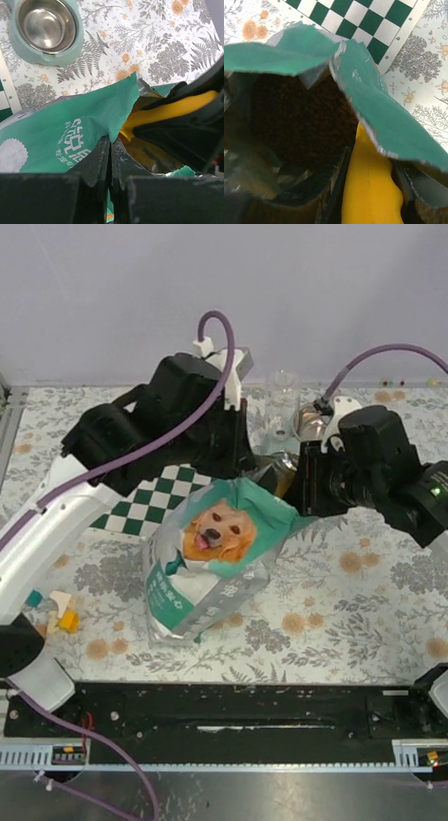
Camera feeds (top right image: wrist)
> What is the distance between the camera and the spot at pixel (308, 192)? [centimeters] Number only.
8.0
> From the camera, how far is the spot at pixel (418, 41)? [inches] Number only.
15.4
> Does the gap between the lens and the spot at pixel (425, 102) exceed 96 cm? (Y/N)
N
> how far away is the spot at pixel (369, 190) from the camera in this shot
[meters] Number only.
0.086
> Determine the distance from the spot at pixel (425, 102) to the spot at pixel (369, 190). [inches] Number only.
13.1
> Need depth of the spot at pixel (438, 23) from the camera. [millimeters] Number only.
375
